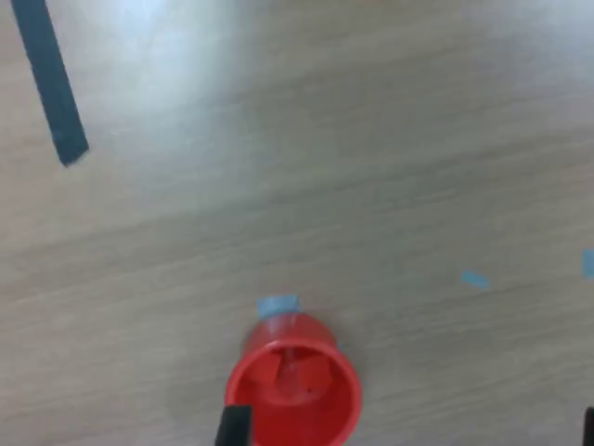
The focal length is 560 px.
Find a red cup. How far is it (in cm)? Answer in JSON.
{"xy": [293, 375], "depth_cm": 46.5}
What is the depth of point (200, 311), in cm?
45.6
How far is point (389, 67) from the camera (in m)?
0.424
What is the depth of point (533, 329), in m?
0.473
